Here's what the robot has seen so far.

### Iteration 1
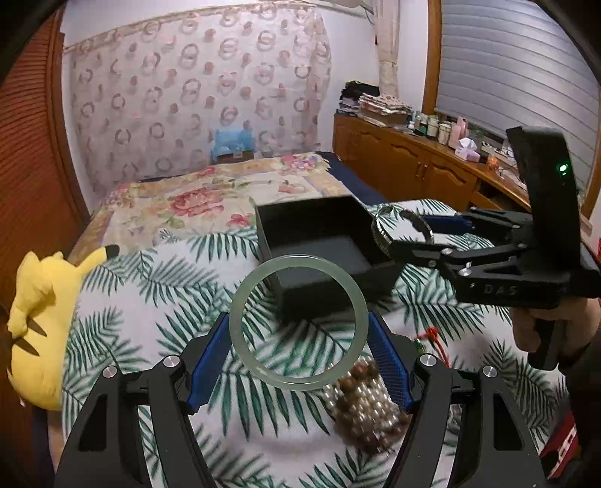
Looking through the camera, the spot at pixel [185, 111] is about 143 cm away.
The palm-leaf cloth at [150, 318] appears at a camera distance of 20 cm.
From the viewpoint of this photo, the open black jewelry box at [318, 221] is 30 cm away.

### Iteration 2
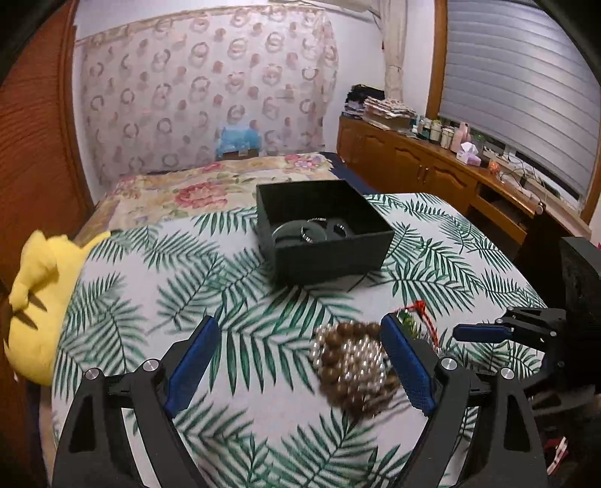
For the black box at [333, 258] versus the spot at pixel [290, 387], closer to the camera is the spot at pixel [290, 387].
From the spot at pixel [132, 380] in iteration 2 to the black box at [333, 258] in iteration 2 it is 20 cm.
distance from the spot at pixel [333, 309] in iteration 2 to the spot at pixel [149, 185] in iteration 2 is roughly 127 cm
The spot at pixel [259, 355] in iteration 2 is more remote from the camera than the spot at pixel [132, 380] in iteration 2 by 12 cm.
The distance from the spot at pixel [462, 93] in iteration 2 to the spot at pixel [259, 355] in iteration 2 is 205 cm.
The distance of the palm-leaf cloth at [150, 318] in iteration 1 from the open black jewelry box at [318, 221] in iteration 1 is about 23 cm.
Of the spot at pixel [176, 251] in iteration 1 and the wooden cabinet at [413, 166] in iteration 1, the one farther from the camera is the wooden cabinet at [413, 166] in iteration 1.
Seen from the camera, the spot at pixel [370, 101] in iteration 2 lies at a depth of 150 cm.
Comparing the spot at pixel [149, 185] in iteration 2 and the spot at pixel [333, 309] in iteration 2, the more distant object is the spot at pixel [149, 185] in iteration 2.
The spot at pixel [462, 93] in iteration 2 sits 110 cm from the camera.
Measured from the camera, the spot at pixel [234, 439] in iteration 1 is 13 cm away.
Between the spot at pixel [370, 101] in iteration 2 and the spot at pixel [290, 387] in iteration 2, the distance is 197 cm.
